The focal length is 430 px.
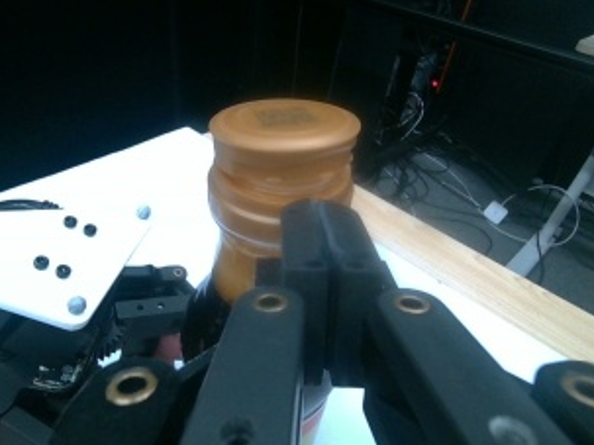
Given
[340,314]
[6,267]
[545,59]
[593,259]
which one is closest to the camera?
[340,314]

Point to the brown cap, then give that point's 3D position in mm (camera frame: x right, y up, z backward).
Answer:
[285, 136], at (-3, 24, -121)

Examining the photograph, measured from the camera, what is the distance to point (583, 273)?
1.489 meters

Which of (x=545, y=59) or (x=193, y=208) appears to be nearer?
(x=193, y=208)

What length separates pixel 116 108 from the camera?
97.0cm

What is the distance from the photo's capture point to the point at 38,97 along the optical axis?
2.684 feet

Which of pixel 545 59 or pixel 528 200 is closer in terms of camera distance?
pixel 545 59

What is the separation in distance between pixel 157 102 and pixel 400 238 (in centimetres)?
79.6

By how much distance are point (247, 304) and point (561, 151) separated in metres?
1.684

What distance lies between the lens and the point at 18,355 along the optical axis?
137 millimetres

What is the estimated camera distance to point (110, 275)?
129 mm

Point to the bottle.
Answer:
(247, 249)

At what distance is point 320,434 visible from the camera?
0.293 metres

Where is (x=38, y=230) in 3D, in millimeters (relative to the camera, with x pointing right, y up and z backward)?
(-76, -2, -122)

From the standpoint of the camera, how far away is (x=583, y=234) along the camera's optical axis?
1.667m

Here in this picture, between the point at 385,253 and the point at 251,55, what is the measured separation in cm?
94.6

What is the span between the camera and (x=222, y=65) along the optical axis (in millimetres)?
1165

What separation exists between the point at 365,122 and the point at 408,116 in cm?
38.9

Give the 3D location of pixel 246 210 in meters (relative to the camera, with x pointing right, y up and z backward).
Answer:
(-0.015, 0.003, -0.120)
